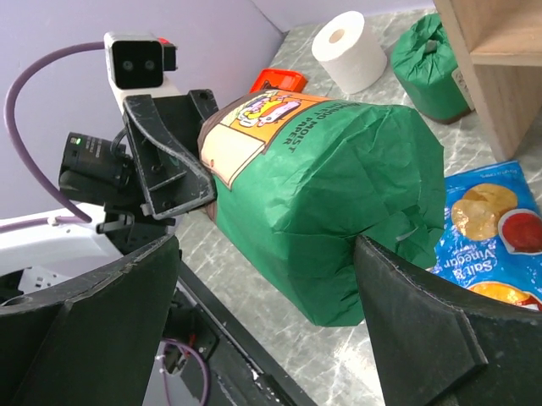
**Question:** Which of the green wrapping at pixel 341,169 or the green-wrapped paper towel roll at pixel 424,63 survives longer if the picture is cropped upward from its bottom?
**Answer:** the green-wrapped paper towel roll

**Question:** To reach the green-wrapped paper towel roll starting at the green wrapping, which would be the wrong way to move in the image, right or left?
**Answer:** left

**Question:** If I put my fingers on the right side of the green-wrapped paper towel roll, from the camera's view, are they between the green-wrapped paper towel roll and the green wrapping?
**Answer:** no

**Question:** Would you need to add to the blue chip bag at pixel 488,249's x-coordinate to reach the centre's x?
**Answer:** no

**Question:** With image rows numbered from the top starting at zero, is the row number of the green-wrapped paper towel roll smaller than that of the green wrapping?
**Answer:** yes

